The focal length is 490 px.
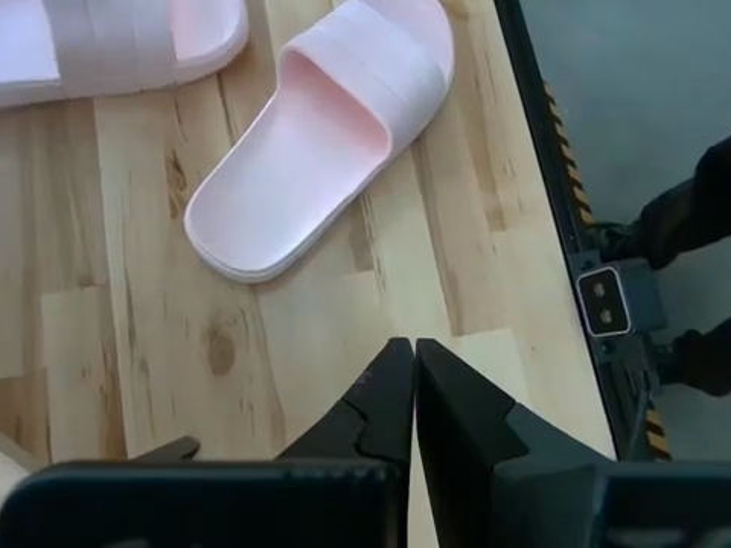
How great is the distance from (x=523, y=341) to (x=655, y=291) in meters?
0.089

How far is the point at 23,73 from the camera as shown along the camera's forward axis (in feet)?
1.081

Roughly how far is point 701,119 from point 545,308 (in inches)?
55.16

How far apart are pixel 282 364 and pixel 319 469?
0.302m

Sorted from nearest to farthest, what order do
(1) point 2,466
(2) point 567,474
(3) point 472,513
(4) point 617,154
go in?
(2) point 567,474
(3) point 472,513
(1) point 2,466
(4) point 617,154

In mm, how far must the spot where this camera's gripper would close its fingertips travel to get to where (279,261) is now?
219

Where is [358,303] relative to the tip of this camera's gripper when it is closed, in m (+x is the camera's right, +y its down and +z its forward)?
(-0.017, 0.000, 0.231)

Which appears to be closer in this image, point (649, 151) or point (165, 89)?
point (165, 89)

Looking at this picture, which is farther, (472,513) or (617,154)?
(617,154)

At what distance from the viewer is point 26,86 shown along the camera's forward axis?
32.9 cm

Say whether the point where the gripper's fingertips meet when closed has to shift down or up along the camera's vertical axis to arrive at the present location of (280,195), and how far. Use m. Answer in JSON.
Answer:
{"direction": "up", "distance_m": 0.072}

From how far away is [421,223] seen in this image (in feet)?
1.166

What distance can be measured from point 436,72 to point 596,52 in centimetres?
132.5

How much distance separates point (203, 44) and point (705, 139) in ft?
4.905

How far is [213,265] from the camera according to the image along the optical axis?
1.029 ft

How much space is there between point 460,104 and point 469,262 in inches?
4.93

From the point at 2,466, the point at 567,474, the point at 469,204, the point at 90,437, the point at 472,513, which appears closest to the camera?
the point at 567,474

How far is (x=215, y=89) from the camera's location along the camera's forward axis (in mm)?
367

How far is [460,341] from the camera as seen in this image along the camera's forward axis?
33.9 cm

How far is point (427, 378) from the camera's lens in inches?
3.36

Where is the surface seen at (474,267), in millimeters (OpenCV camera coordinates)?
(78, -5, 351)

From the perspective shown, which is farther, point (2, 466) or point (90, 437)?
point (90, 437)

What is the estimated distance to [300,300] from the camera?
33.8 centimetres

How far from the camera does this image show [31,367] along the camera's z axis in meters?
0.317

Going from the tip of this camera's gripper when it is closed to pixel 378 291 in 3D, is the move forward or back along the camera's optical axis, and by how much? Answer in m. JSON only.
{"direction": "forward", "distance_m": 0.233}

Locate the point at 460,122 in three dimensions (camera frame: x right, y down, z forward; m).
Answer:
(0.073, -0.115, 0.375)

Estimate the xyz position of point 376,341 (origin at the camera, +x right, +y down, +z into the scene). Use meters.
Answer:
(0.008, 0.046, 0.335)
